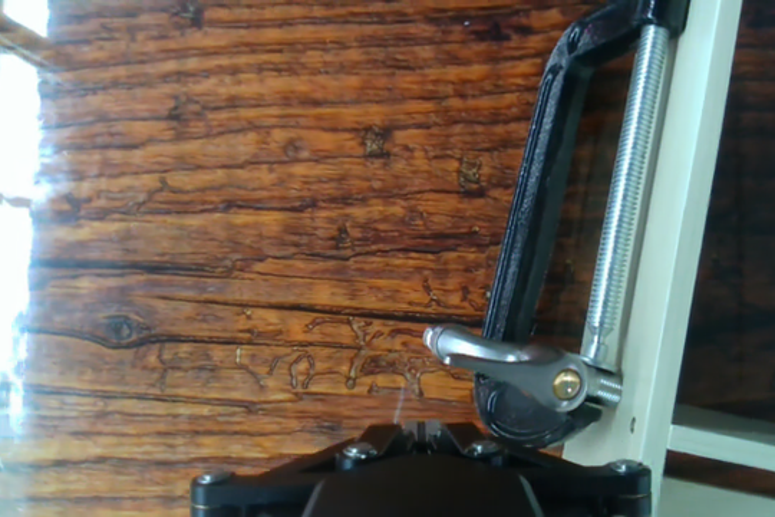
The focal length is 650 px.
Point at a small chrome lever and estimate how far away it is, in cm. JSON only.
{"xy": [543, 371], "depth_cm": 30.2}
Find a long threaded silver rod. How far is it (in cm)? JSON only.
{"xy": [639, 122], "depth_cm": 36.6}
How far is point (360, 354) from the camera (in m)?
0.479
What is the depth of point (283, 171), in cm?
49.1
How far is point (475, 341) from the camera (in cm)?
33.9
